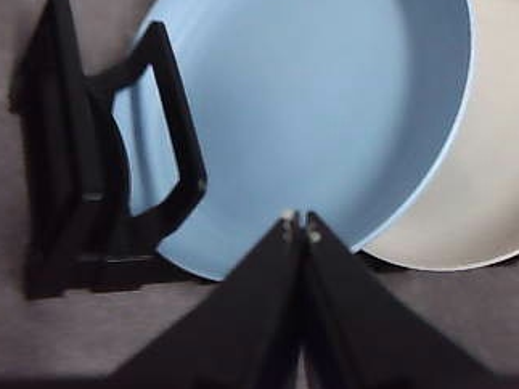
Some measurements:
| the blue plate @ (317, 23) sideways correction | Right 0.9 centimetres. |
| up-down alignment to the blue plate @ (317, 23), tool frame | Down 3.1 centimetres. |
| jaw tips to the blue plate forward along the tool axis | 25.9 centimetres. |
